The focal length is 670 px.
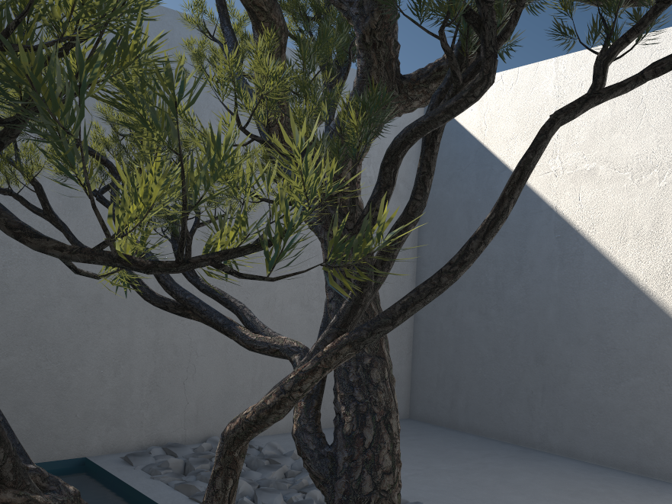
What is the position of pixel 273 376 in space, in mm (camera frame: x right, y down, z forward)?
(-442, 885, 4761)

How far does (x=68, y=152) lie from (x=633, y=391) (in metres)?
4.43

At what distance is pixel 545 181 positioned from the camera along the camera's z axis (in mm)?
4774

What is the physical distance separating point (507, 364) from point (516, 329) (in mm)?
267

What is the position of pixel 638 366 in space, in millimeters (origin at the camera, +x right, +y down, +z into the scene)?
(1883, 712, 4142)

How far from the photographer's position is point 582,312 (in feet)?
14.7

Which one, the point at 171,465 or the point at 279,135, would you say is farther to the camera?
the point at 171,465

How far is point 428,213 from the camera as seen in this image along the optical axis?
5623 mm

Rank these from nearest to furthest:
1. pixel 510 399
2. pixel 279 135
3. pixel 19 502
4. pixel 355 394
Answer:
pixel 19 502 < pixel 279 135 < pixel 355 394 < pixel 510 399

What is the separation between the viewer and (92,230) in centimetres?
398

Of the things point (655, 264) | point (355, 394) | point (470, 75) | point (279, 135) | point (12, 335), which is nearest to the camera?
point (470, 75)

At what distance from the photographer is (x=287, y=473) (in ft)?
12.2

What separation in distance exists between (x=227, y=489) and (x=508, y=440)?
413cm

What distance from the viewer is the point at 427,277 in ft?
18.3

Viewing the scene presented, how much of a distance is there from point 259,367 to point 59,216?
1.66 m

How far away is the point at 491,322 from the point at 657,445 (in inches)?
57.1

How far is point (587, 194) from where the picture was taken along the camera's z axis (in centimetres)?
452

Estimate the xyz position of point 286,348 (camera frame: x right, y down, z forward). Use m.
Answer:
(-0.12, 0.22, 1.55)

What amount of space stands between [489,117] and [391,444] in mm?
4238

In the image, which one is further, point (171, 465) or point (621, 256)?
point (621, 256)

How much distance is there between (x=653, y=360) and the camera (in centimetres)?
407

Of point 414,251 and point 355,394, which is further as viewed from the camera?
point 414,251

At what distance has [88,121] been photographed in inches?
157
